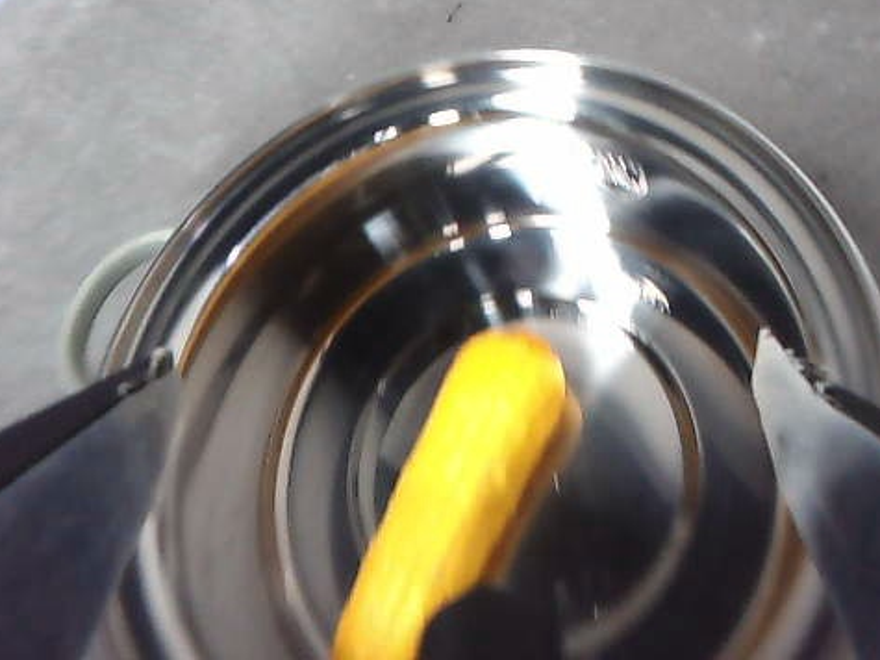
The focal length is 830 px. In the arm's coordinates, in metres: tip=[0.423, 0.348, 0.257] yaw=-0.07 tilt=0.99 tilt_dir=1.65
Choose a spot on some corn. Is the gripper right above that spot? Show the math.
Corn: at (464, 486)
Going straight down, the gripper lands at: (591, 596)
Gap right in the image ≈ -0.036 m
Gap up in the image ≈ 0.028 m
Image right, in the arm's axes = (cos(yaw), sin(yaw)) = (cos(-0.07), sin(-0.07)) = (0.998, -0.070)
Image up, in the arm's axes = (-sin(yaw), cos(yaw)) = (0.070, 0.998)
Move = gap right × image right + gap up × image up = -0.036 × (0.998, -0.070) + 0.028 × (0.070, 0.998) = (-0.034, 0.030) m
New position = tip + move = (0.423, 0.348) + (-0.034, 0.030) = (0.389, 0.378) m
Length of the move = √((-0.034)² + 0.030²) = 0.045 m
Lined up (within 0.02 m)? 0.045 ≥ 0.02, so no
